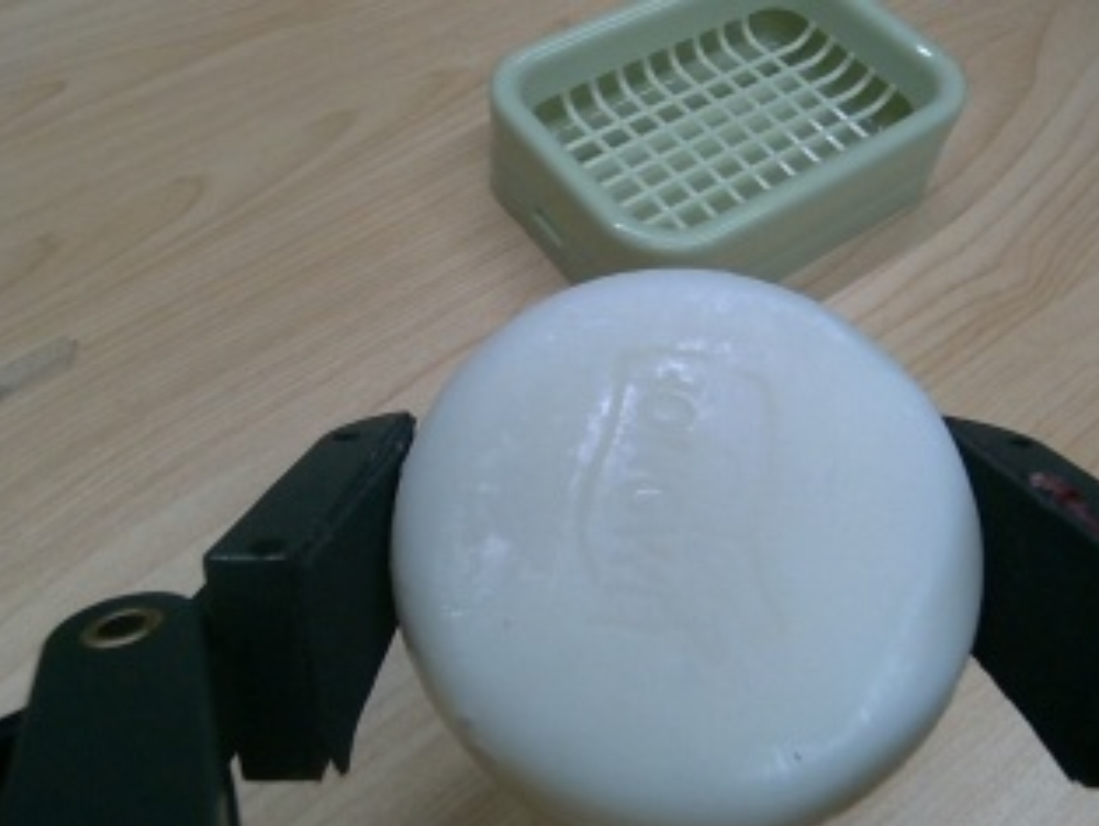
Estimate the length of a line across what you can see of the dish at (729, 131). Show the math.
Real span ~ 12.5 cm
Edge pixels: (491, 143), (945, 136)
Span in pixels = sqrt((945 - 491)**2 + (143 - 136)**2) = 454 px
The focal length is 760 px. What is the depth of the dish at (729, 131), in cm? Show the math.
Depth = focal length * real span / span in pixels = 760 * 12.5 / 454 = 20.9 cm
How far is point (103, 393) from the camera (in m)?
0.186
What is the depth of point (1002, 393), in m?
0.201
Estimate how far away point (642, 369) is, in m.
0.080
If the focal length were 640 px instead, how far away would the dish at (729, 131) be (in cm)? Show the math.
Depth = focal length * real span / span in pixels = 640 * 12.5 / 454 = 17.6 cm
